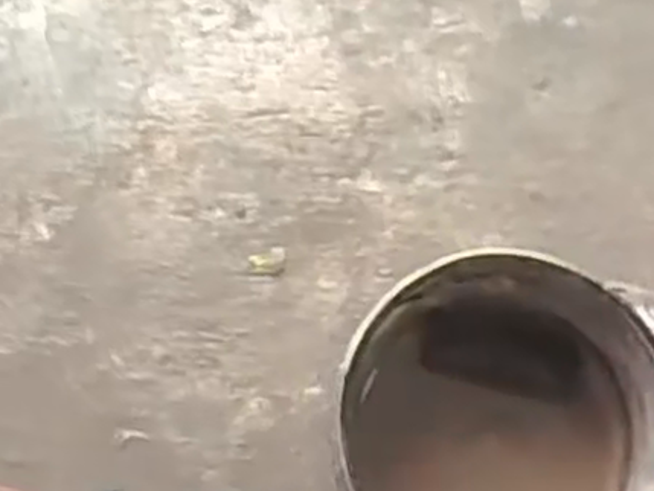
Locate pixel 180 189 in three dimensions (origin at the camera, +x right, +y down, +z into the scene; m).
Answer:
(-0.176, -0.067, 1.371)

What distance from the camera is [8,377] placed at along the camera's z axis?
1.317m

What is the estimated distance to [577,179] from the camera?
1394 mm

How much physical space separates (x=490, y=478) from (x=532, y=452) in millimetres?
57

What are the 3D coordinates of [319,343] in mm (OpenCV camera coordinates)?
(-9, 117, 1350)

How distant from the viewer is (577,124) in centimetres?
140.0

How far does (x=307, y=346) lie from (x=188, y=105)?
325mm

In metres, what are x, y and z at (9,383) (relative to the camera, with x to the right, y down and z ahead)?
(-0.369, 0.161, 1.315)

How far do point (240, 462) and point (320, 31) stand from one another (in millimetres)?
538

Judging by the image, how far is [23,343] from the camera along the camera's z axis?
132.3 centimetres

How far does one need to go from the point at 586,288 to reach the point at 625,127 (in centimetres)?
35.5

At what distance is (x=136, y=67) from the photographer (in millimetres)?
1379

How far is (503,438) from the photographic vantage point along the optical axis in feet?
4.188

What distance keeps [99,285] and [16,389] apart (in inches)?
6.10

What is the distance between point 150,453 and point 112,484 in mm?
55

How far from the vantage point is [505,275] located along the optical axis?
3.559 feet

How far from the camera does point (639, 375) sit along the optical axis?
1.056 m

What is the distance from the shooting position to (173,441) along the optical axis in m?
1.317
